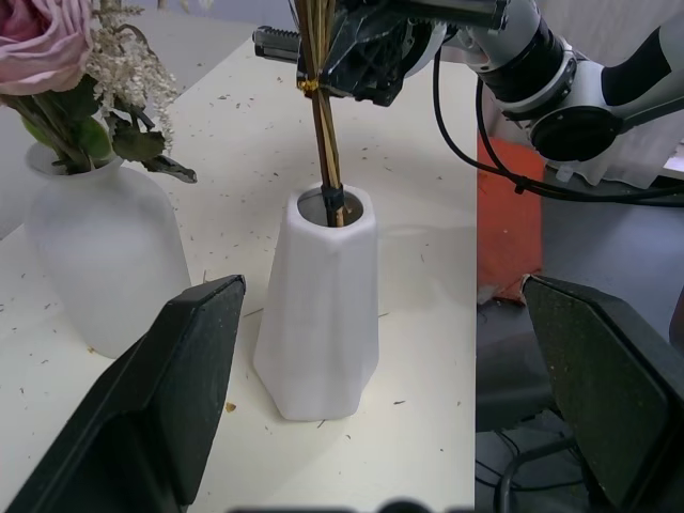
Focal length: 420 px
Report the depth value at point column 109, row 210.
0.210 meters

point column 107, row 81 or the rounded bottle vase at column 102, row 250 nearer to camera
Point column 107, row 81

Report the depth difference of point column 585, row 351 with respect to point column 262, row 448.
-0.164 meters

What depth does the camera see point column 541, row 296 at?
0.091 meters

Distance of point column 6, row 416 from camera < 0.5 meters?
Yes

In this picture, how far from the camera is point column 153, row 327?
0.072 meters

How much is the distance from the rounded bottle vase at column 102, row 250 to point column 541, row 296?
0.211 meters

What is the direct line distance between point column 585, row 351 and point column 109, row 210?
0.214 meters

